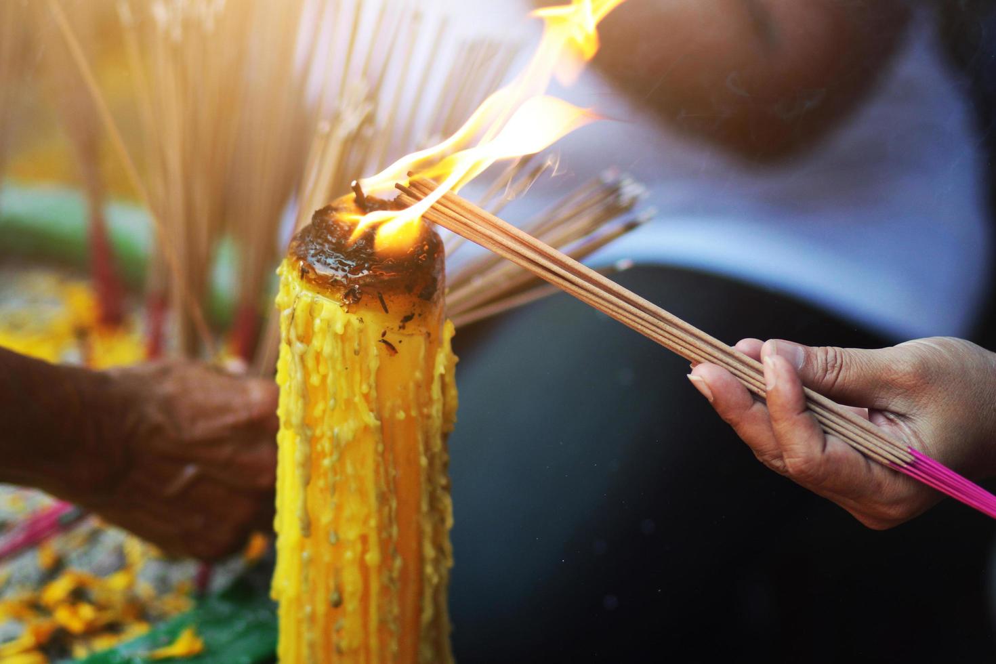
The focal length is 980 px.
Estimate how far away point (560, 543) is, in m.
0.45
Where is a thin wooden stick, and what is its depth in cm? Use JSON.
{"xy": [641, 316], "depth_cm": 35.7}
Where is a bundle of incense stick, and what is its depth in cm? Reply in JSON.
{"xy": [550, 226], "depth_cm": 49.4}
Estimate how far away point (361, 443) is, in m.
0.37
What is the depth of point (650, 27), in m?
0.43
